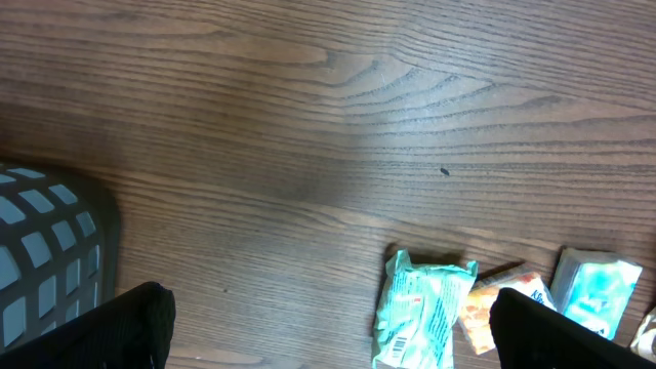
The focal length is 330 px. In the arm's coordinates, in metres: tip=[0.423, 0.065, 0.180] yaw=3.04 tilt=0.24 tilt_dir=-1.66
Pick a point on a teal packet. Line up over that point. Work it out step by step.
Teal packet: pixel (424, 288)
Where the gripper would land: (329, 179)
Gap right in the image ≈ 0.078 m
Gap up in the image ≈ -0.084 m
Image right, in the arm's axes = (cos(yaw), sin(yaw)) = (cos(3.04), sin(3.04)) = (-0.995, 0.101)
Image up, in the arm's axes = (-sin(yaw), cos(yaw)) = (-0.101, -0.995)
Move = gap right × image right + gap up × image up = 0.078 × (-0.995, 0.101) + (-0.084) × (-0.101, -0.995) = (-0.069, 0.091) m
New position = tip + move = (0.423, 0.065) + (-0.069, 0.091) = (0.354, 0.156) m
Length of the move = √((-0.069)² + 0.091²) = 0.114 m
Already lined up (within 0.02 m)? 0.114 ≥ 0.02, so no
